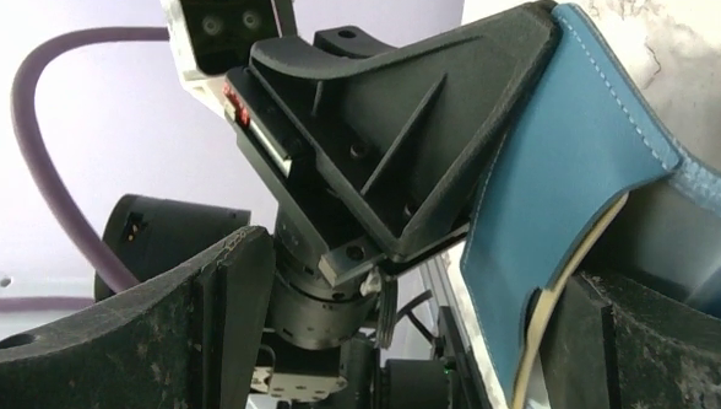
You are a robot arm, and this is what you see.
Measured in 3D, the distance from the surface at (x=435, y=316) to the surface at (x=534, y=216) is 18 inches.
Relative to the camera, the surface at (x=101, y=227) is deeper than the surface at (x=435, y=316) by 5 inches.
The distance from the surface at (x=350, y=404) to the surface at (x=663, y=249) is 14 inches.
Comparing how far the surface at (x=350, y=404) and the surface at (x=627, y=107) are from the camera, the farther is the surface at (x=350, y=404).
The surface at (x=407, y=218) sits 7 inches from the camera.
The camera is separated from the surface at (x=663, y=249) by 4 inches.
